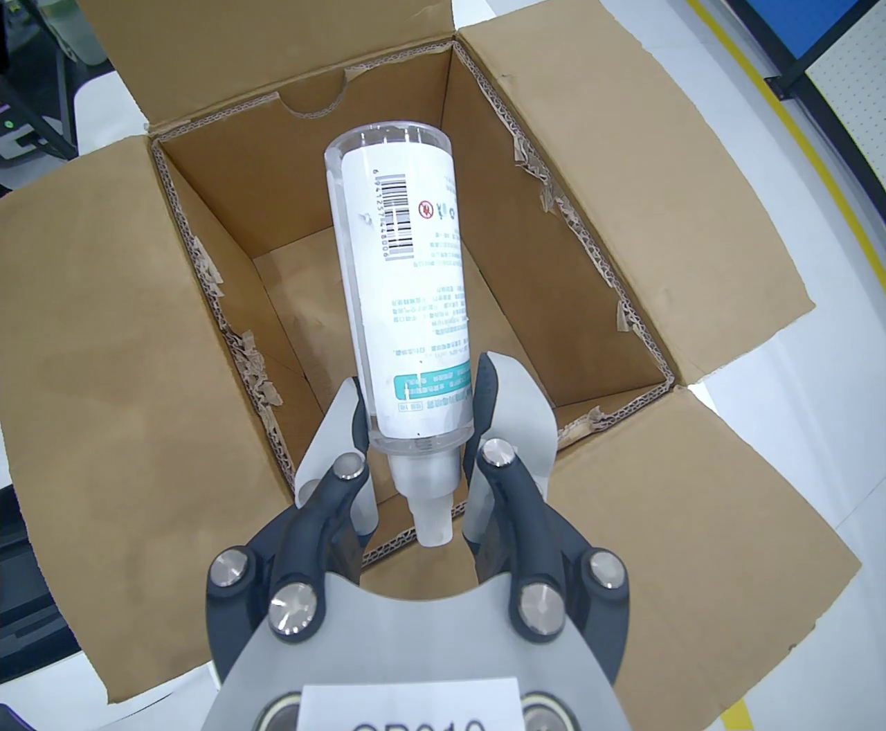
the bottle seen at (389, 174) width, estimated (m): 0.035
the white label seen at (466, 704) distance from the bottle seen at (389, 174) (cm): 11.2
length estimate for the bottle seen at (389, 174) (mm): 137
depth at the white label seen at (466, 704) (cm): 4.6
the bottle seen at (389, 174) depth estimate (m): 0.091
